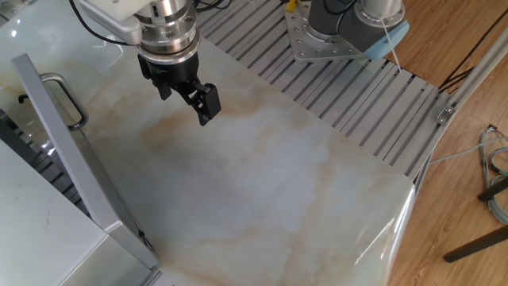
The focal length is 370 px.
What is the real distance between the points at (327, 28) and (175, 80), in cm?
58.5
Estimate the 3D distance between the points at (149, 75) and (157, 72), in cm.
10.7
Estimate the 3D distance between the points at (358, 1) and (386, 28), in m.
0.094
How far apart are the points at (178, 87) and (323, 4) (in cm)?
53.5
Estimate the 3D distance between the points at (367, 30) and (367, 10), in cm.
4.9
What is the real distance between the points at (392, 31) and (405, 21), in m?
0.046
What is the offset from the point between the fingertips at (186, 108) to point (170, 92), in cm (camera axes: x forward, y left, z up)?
1.2, 3.1, 3.0
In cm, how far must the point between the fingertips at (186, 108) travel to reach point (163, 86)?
5.5
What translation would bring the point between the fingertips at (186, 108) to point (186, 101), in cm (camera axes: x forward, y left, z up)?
-7.2, -1.5, 0.4
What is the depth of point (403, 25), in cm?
84.8
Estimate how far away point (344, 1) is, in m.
0.897
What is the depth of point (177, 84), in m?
0.560
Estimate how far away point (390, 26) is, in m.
0.831
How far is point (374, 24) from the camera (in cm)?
82.9
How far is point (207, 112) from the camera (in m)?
0.571
